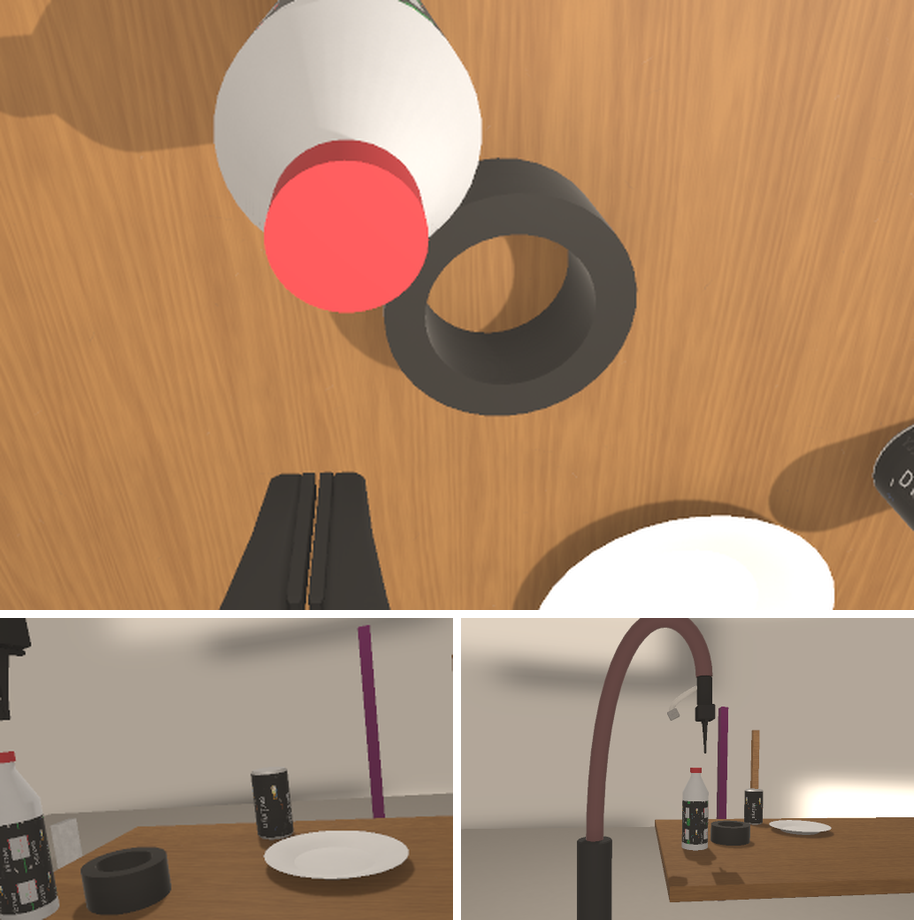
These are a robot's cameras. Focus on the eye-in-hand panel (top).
### is it lined up with the bottle within 0.59 inches or not
Write 1 for yes and 0 for no.
0

### Quick check: fingertips to the bottle, along the approach axis, how far?
Still 1.5 inches.

### The gripper must shift which way to line up with the roll of tape, left or right?
I'd say right.

### What's the forward offset of the roll of tape from the fingertips along the tool axis?
About 9.0 inches, forward only.

